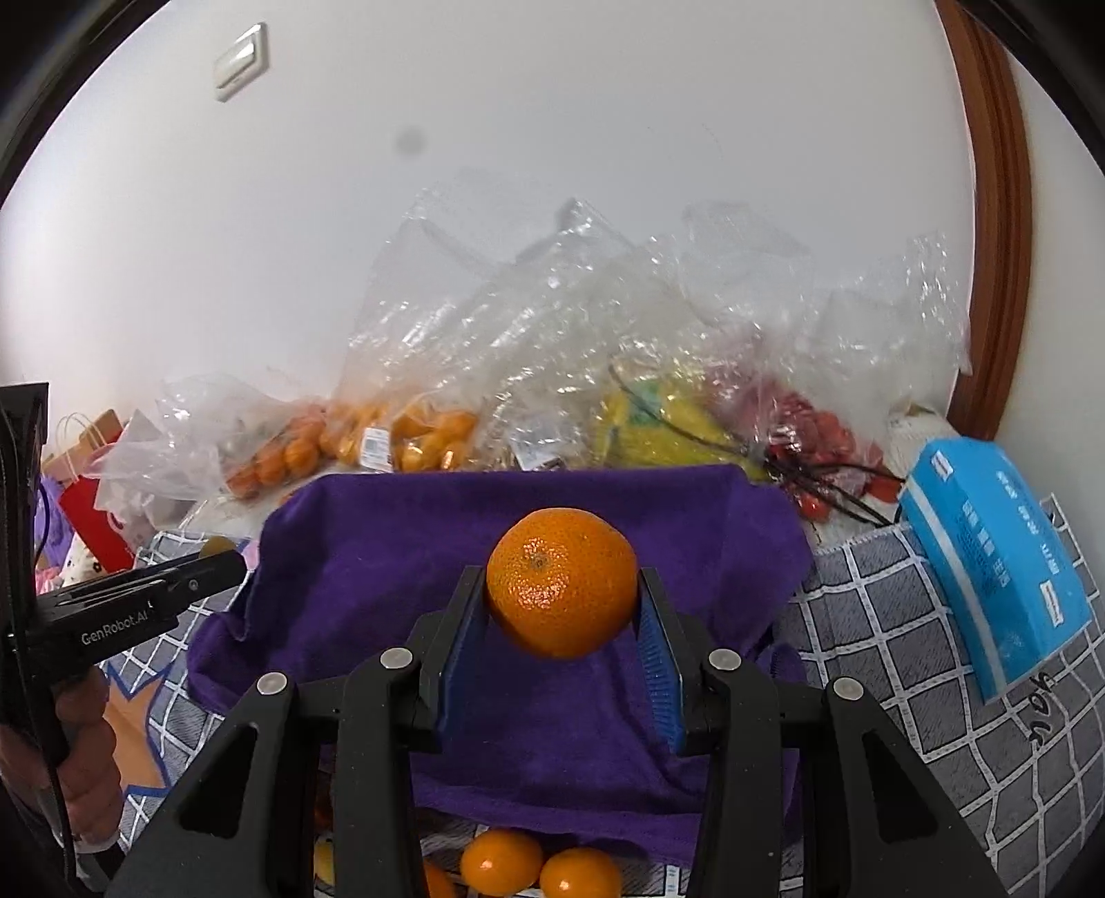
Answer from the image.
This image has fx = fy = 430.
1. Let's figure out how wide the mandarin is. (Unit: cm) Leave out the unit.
3.9
